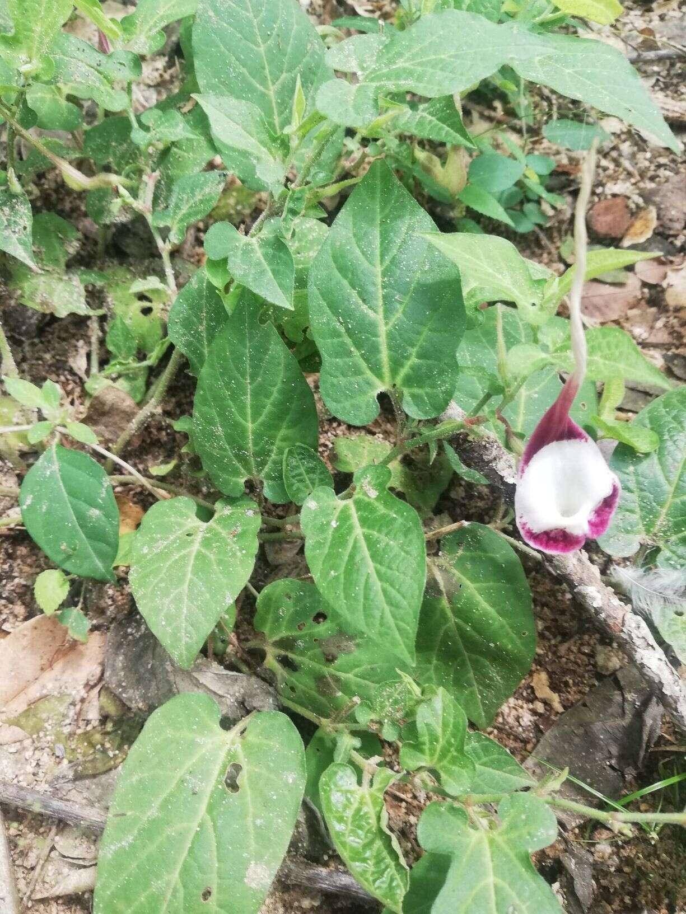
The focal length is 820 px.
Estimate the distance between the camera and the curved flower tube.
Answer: 17.3 centimeters
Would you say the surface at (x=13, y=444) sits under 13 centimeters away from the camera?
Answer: No
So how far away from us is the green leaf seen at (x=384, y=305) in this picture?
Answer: 21.1 centimeters
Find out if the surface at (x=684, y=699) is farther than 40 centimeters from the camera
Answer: No
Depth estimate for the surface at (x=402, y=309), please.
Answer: 21.0 centimeters
